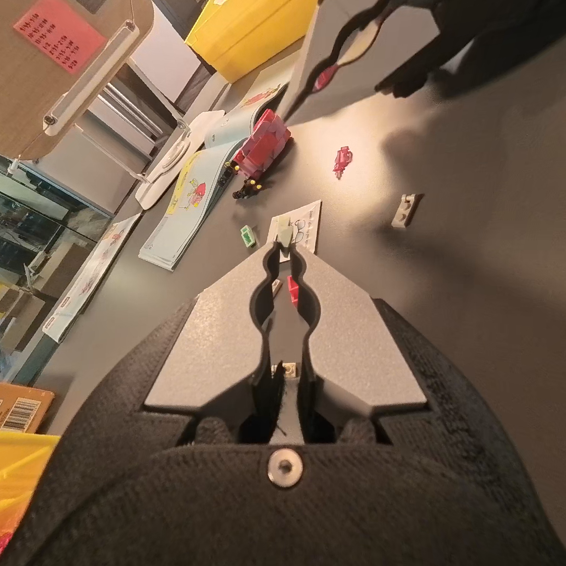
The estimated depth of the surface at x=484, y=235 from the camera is 14 cm.
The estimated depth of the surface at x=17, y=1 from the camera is 38 cm.
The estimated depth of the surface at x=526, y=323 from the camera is 11 cm.
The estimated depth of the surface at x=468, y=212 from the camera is 15 cm.
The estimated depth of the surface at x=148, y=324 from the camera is 30 cm.
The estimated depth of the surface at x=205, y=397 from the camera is 7 cm.
